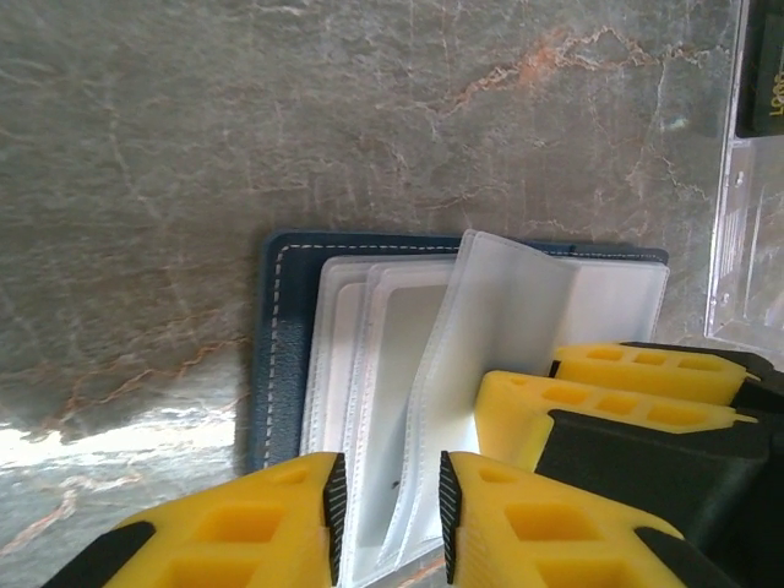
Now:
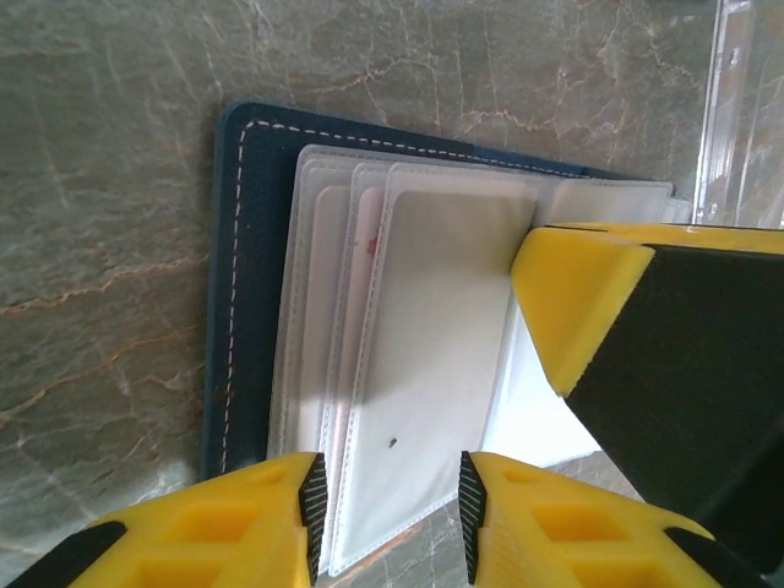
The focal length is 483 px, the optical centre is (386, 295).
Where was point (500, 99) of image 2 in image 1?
[551, 212]
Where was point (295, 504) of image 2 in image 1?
on the gripper
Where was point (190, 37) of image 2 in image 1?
[361, 177]
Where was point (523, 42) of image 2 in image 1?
[570, 172]
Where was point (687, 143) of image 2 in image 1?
[701, 244]
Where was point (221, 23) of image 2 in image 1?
[379, 168]
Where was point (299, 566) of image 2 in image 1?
on the gripper
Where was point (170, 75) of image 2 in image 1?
[346, 200]
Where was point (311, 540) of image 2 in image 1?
on the gripper
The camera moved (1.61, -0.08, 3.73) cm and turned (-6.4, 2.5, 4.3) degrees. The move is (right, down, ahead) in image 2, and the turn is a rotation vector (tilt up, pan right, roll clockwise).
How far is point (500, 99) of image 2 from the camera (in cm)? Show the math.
Same point in image 1: (551, 212)
Lens distortion: small
Corrected for the turn = (551, 212) rotated by (6.4, -2.5, -4.3) degrees = (523, 145)
Shift in y = 145 - 99 = 46 px
Pixels from centre = 145 - 295 = -150 px
Depth = (focal length · move down - pixels from centre · move ahead) / shift = (483 · (-0.08) - (-150) · 3.73) / 46 = (-38.64 - (-559.5)) / 46 = 520.86 / 46 = 11.3 cm
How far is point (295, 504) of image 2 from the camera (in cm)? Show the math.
Same point in image 1: it moves with the camera, so can't triangulate
Depth ≈ 7.0 cm
